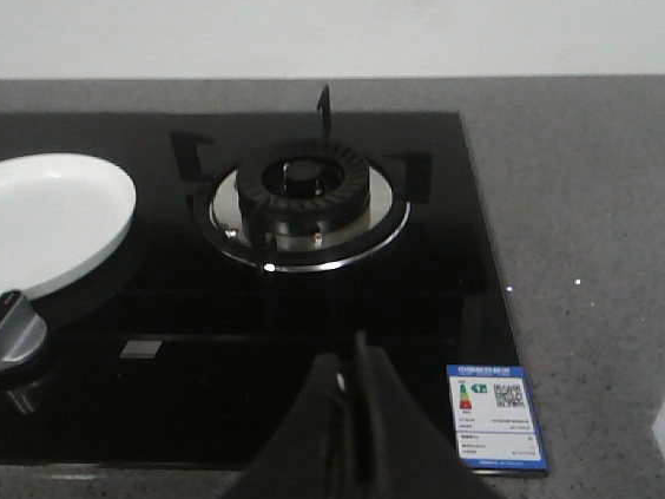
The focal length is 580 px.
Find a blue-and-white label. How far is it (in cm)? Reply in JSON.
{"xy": [496, 417], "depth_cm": 33.0}
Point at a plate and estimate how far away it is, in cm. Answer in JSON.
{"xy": [41, 227], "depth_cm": 46.7}
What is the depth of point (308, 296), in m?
0.407
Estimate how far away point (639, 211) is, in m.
0.489
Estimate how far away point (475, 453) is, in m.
0.314
